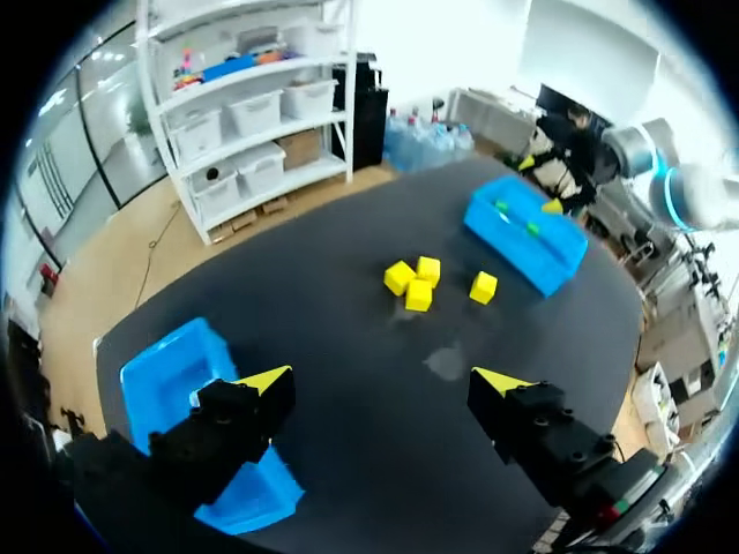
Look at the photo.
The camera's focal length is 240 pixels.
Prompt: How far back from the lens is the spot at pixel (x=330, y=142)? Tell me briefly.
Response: I'd say 1.66 metres.

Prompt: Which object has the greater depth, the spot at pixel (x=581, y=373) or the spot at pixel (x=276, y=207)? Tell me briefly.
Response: The spot at pixel (x=276, y=207) sits farther back.

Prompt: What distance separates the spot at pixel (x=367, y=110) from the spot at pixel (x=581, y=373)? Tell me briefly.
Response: It's about 1.80 metres.

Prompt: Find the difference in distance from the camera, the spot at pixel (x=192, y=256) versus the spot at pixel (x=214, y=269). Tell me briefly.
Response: The spot at pixel (x=192, y=256) is farther by 0.87 metres.

